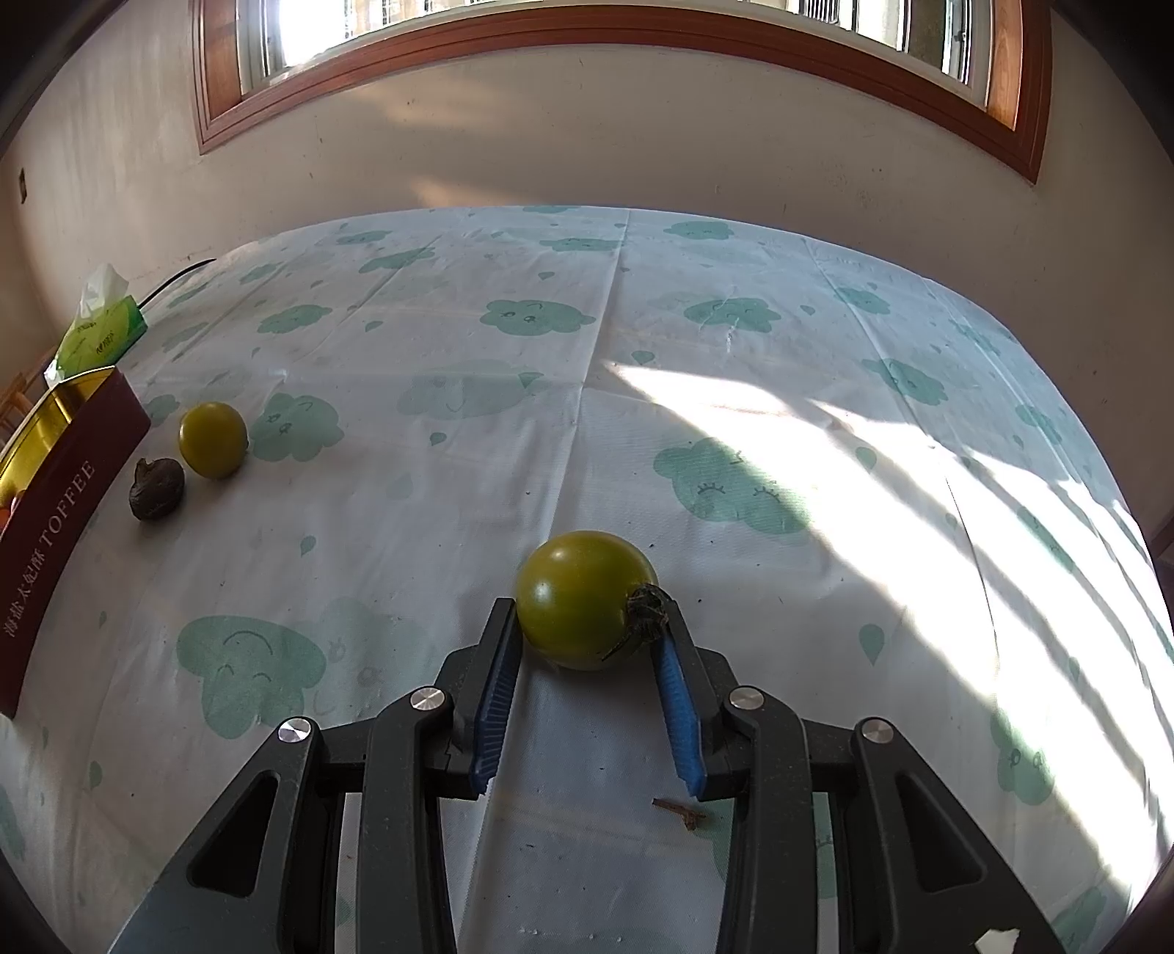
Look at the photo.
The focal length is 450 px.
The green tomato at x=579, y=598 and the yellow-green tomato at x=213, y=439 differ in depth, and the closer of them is the green tomato.
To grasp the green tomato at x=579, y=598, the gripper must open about 3.1 centimetres.
